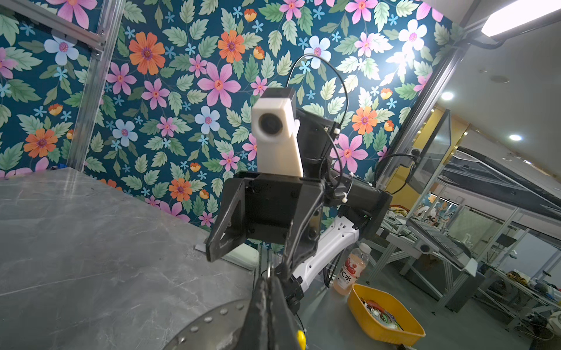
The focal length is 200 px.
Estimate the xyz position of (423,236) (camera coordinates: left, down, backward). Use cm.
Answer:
(-41.9, 15.2, -52.9)

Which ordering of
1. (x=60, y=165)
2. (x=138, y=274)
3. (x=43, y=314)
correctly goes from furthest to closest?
(x=60, y=165), (x=138, y=274), (x=43, y=314)

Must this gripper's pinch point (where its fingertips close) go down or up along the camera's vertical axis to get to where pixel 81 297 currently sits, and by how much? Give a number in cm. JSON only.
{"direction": "down", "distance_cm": 15.7}

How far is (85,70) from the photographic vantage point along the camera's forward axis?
62.3 cm

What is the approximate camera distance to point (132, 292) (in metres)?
0.41

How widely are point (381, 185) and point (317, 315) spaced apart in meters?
0.46

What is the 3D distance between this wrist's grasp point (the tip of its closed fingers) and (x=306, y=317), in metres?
0.59

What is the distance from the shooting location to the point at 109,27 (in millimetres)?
608

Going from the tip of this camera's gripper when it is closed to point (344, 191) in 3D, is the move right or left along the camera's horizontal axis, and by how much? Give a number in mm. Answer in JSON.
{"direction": "right", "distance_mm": 125}

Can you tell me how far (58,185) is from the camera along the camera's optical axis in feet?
1.87

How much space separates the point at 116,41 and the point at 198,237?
0.66 meters

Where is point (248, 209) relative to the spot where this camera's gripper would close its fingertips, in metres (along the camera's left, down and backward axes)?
(0.023, -0.017, -0.125)

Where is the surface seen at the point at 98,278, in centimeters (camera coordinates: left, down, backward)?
(35.0, 19.7, -40.3)

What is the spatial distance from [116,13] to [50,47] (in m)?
0.21

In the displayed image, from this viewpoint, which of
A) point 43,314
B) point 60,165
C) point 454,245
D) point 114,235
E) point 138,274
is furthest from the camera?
point 60,165

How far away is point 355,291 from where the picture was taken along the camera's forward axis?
71.9 centimetres

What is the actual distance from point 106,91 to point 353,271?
3.451 feet

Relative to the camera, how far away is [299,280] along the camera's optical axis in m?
0.44

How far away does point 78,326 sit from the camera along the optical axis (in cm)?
32.5

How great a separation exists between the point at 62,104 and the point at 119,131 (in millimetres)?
150

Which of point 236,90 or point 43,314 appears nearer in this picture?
point 43,314

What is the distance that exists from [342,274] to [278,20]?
0.85 meters

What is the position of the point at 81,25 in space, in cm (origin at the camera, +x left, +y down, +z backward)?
(53.3, -40.3, -55.5)

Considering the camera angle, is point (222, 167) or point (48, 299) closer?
point (48, 299)

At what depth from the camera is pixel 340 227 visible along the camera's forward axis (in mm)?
488

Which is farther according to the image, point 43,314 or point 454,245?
point 454,245

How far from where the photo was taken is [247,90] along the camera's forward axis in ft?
2.19
